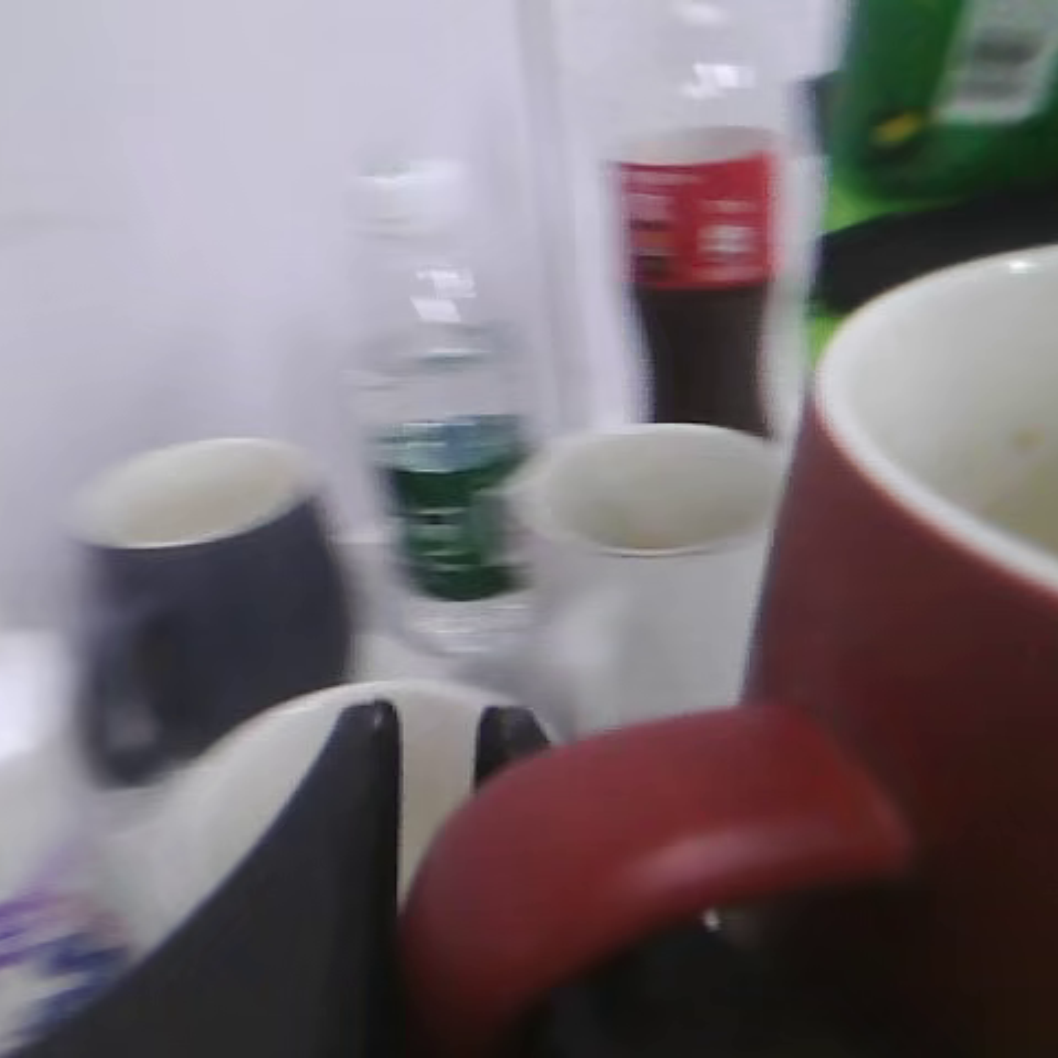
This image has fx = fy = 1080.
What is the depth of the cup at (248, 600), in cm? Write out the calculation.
Actual span ≈ 8.6 cm
Edge pixels: (86, 623), (344, 588)
Apparent span = √((344 - 86)² + (623 - 588)²) = 260 px
Distance = focal length · actual span / apparent span = 1080 · 8.6 / 260 = 35.7 cm
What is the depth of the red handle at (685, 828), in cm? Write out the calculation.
Actual span ≈ 3.3 cm
Edge pixels: (404, 953), (845, 758)
Apparent span = √((845 - 404)² + (953 - 758)²) = 482 px
Distance = focal length · actual span / apparent span = 1080 · 3.3 / 482 = 7.4 cm
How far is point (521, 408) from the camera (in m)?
0.379
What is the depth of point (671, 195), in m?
0.395
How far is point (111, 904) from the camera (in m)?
0.268
